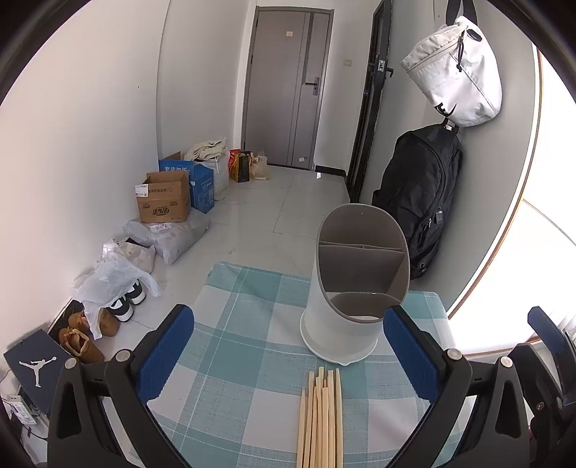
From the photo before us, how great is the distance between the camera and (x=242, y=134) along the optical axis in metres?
2.304

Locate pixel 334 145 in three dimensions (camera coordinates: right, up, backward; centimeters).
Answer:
(52.7, 111.3, -225.2)

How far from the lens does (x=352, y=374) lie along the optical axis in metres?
0.250

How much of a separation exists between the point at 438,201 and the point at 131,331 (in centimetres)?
103.9

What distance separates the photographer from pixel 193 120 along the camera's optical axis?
137.1cm

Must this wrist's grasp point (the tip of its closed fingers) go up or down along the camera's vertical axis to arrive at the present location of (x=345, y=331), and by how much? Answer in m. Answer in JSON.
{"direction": "down", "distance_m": 0.056}

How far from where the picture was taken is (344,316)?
204 mm

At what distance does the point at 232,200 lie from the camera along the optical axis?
5.195 feet

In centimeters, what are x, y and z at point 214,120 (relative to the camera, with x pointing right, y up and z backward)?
(-65.8, 114.1, -169.9)

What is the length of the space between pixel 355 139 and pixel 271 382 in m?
2.297

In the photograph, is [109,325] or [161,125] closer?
[109,325]

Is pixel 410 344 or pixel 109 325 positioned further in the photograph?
pixel 109 325

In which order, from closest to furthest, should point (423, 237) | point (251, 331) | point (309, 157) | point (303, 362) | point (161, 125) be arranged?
point (303, 362), point (251, 331), point (423, 237), point (161, 125), point (309, 157)

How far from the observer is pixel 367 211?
25.4 cm

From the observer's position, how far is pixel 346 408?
0.209 meters

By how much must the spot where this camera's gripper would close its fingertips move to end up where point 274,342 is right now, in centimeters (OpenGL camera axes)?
(-1.7, -9.6, -15.2)

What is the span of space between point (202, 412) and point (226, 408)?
3.0 centimetres

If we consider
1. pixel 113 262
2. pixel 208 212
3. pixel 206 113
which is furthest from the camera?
pixel 206 113

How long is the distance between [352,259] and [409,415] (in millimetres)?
226

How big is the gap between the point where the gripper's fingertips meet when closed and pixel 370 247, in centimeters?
14.7

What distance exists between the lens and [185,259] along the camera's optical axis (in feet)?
3.290

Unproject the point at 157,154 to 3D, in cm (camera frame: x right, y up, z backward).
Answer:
(-76.0, 53.6, -105.3)

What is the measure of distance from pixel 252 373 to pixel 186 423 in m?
0.108

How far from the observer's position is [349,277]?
25.2 centimetres

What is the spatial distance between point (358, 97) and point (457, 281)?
7.349 feet

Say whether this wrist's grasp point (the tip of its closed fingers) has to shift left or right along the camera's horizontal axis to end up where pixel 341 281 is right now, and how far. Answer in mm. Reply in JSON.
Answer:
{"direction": "right", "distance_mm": 64}
